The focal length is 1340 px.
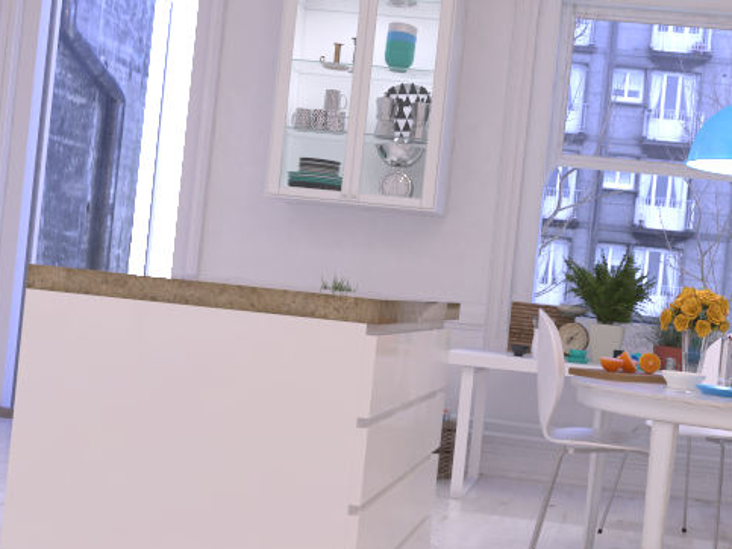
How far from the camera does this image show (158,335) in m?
2.46

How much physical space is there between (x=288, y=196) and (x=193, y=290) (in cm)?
400

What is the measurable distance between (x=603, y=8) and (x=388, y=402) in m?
4.55

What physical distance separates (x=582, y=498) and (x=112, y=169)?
3377mm

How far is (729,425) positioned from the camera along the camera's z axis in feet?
12.5

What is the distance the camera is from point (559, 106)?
6.71 metres

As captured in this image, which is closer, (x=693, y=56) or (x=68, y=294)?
(x=68, y=294)

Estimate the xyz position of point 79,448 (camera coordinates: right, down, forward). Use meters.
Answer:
(-0.52, 0.31, 2.48)

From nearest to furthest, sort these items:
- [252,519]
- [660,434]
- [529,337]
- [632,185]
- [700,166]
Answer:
[252,519] → [660,434] → [700,166] → [529,337] → [632,185]

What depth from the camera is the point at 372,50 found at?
635cm

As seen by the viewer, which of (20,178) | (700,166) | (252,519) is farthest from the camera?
(20,178)

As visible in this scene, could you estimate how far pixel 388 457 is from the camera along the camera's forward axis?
2.63 metres

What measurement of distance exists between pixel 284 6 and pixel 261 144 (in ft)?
2.46

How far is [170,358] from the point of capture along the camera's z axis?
2450 mm

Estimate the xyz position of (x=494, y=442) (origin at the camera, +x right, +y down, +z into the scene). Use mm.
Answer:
(636, 826, 6590)

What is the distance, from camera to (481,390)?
6.28 metres

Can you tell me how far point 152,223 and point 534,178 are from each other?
2504 millimetres

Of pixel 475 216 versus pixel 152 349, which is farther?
pixel 475 216

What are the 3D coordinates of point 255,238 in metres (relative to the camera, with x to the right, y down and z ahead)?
(-0.55, -0.18, 6.85)

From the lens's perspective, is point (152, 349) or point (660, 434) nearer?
point (152, 349)

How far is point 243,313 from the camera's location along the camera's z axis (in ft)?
7.96

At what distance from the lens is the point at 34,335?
2499 mm

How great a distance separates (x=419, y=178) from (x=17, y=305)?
2340 mm
